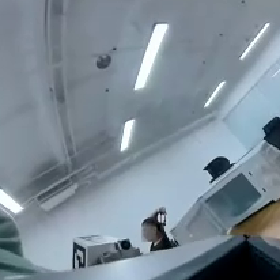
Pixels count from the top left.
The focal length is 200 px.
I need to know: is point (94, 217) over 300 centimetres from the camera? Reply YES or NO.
YES

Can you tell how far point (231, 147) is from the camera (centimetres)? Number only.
654

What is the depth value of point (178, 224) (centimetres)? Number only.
91

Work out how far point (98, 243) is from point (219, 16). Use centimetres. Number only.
503

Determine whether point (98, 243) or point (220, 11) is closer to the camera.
point (98, 243)

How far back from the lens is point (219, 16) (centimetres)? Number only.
407

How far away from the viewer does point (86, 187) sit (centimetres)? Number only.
577

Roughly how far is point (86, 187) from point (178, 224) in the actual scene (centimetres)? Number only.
518

